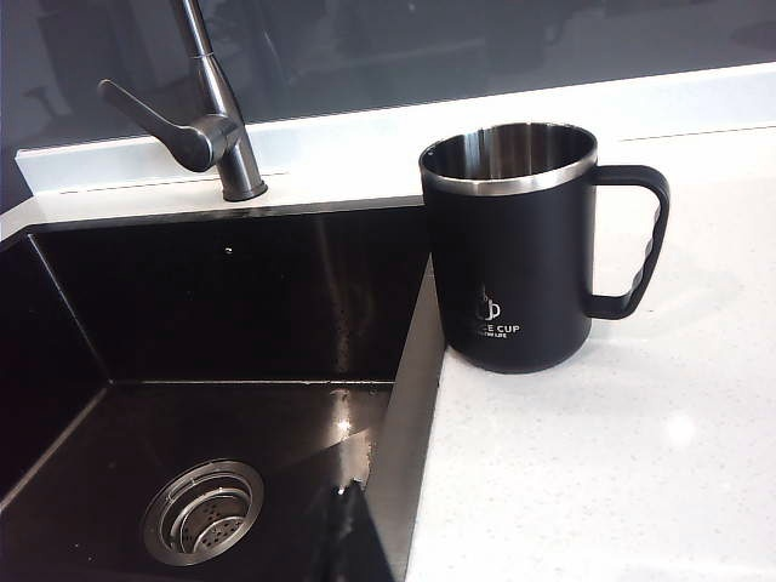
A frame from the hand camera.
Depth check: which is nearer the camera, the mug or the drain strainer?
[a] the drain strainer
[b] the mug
b
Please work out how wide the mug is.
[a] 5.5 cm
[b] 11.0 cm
b
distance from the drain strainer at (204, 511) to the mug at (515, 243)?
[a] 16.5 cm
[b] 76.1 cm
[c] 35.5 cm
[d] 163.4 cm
c
